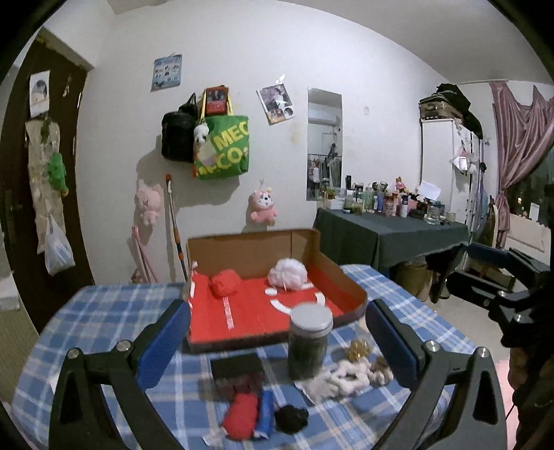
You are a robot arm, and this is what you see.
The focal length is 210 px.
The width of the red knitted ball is 7.8cm.
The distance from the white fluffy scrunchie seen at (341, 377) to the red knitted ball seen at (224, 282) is 34.4cm.
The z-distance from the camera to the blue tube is 20.4cm.
